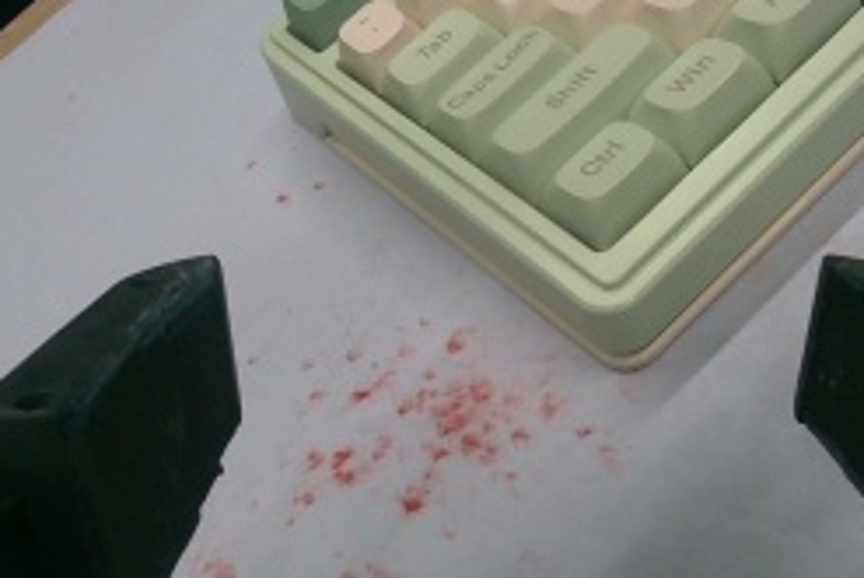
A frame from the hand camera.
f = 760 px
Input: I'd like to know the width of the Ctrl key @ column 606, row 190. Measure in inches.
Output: That'd be about 0.9 in.
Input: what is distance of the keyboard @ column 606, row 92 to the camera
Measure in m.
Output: Maybe 0.144 m.
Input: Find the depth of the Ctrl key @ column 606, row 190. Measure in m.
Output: Close to 0.133 m.
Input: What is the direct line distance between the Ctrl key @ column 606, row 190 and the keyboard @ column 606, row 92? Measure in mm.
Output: My estimate is 24 mm.
